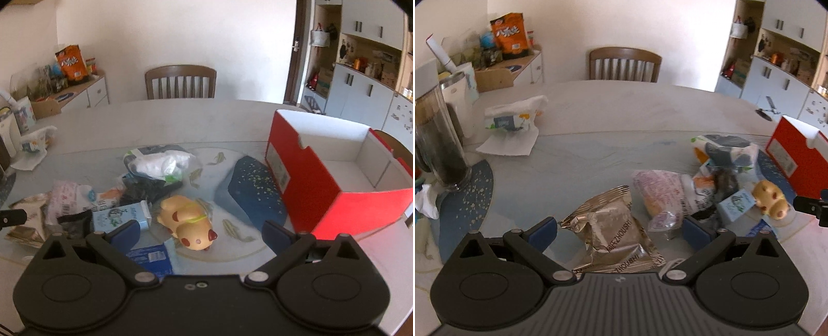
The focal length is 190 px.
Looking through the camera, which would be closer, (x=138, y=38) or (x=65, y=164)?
(x=65, y=164)

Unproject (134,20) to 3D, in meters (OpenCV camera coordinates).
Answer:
(-0.425, -0.972, 0.847)

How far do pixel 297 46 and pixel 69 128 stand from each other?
3.310 m

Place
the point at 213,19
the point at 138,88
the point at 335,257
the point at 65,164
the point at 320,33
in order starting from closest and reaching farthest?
the point at 335,257 → the point at 65,164 → the point at 213,19 → the point at 138,88 → the point at 320,33

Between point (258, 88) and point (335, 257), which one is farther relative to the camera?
point (258, 88)

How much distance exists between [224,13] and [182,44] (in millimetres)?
350

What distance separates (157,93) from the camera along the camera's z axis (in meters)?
1.184

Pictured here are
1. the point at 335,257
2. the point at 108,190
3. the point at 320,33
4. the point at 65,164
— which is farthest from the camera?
the point at 320,33

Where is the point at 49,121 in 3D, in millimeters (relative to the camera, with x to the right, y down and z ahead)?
(-602, -217, 551)

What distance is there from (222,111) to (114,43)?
98.0cm

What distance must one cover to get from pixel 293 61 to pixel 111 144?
325.2 centimetres

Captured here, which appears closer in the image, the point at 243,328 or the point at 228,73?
the point at 243,328

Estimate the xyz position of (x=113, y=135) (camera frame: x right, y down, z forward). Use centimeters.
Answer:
(-22.5, -10.5, 44.5)

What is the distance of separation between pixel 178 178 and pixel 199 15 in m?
1.179

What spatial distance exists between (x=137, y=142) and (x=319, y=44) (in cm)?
315.6

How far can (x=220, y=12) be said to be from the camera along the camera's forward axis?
879 mm

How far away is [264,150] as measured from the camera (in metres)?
0.410

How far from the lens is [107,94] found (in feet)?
3.726

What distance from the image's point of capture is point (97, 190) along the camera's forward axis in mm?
303

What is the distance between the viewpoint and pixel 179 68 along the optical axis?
107.8 cm

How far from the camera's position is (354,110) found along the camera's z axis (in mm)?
1657

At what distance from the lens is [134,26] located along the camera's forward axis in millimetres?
871

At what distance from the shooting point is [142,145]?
411mm
